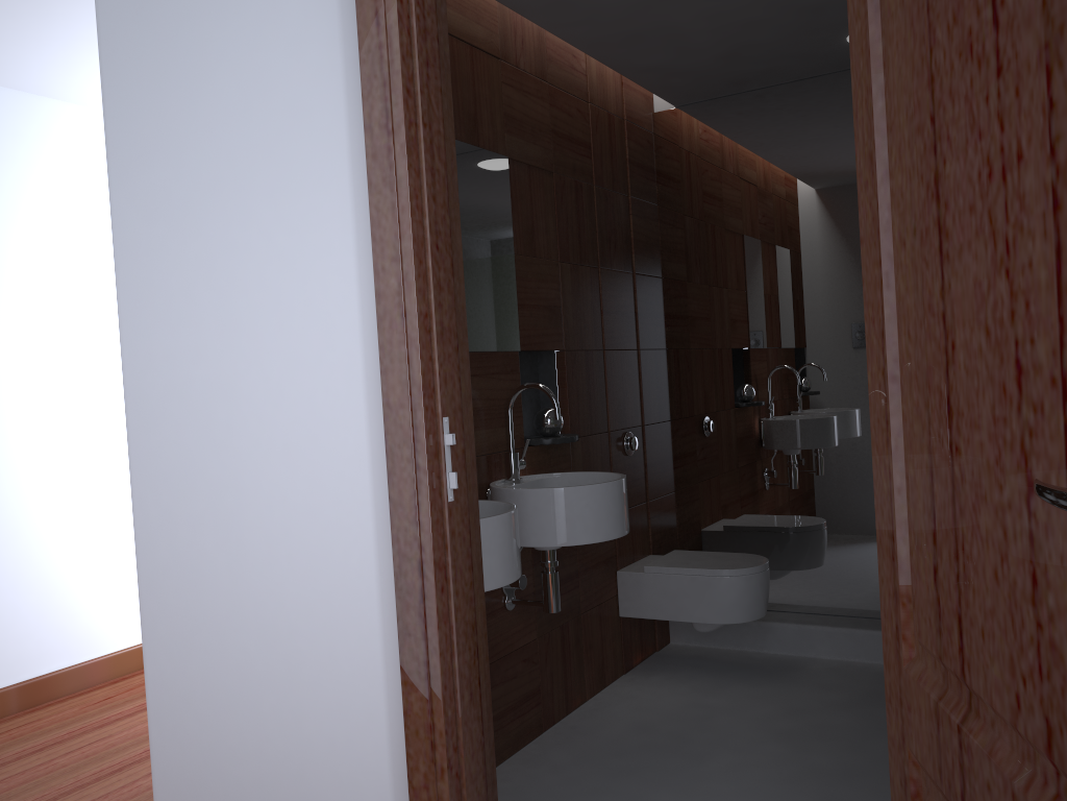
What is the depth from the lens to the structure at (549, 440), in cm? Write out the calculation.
Edge pixels: (526, 442), (578, 438)
True span parallel to the image plane ≈ 18.1 cm
Apparent span = √((578 - 526)² + (442 - 438)²) = 52 px
Focal length ≈ 920 px
Depth = focal length × true span / apparent span = 920 × 18.1 / 52 = 320.2 cm
